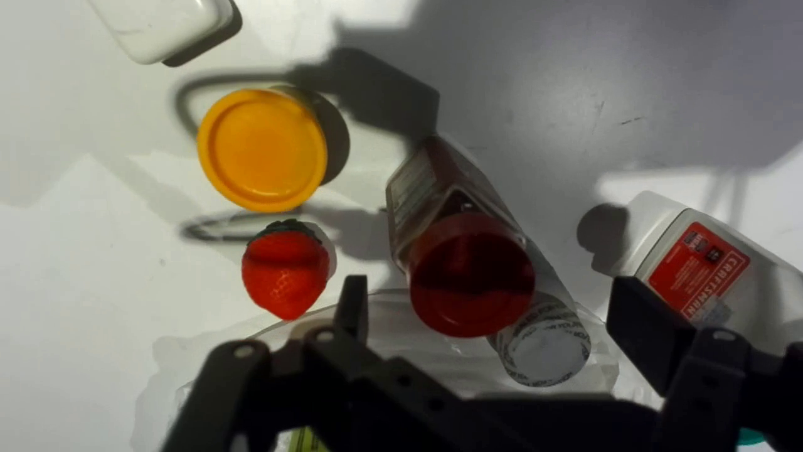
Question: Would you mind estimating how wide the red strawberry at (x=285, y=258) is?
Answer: 44 millimeters

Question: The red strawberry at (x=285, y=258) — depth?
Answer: 230 millimeters

